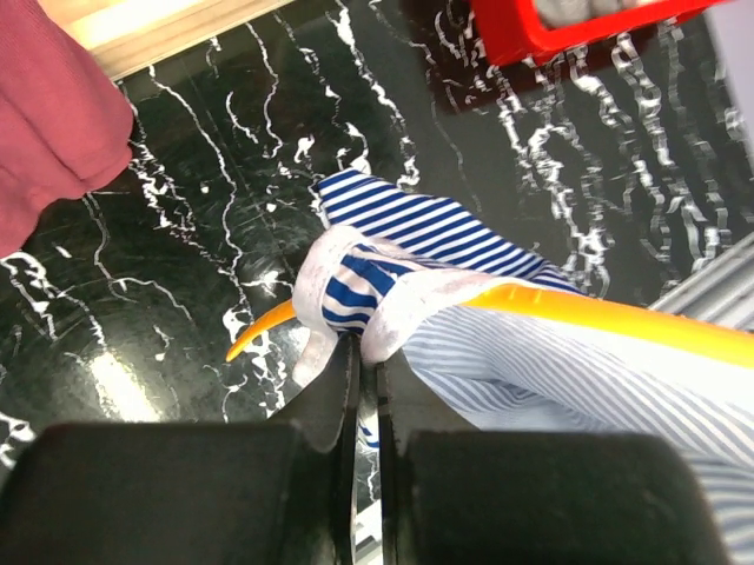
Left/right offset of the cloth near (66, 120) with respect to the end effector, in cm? 18.0 cm left
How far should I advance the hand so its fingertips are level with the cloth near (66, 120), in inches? 6.3 in
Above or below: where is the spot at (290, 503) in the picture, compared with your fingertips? below
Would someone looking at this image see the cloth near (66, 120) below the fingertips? no
